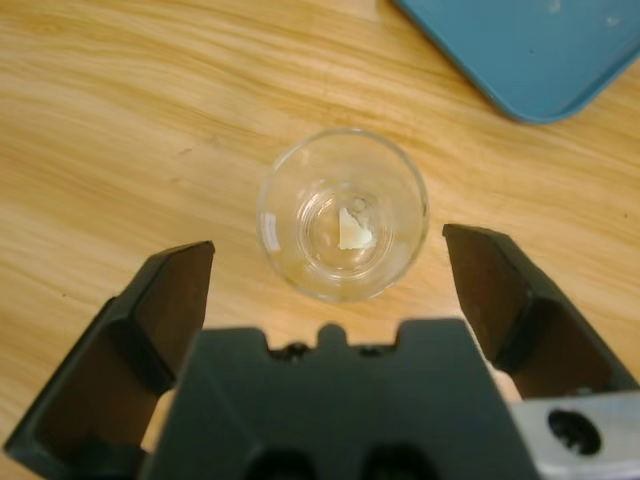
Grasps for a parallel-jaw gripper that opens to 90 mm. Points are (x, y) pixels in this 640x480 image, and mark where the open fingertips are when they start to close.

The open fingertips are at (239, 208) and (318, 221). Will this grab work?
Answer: Yes

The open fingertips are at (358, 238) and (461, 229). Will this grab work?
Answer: Yes

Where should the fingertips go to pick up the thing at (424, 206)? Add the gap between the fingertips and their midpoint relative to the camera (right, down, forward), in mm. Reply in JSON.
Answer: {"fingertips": [[247, 242], [317, 224]], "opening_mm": 44, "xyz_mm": [-27, -15, 177]}

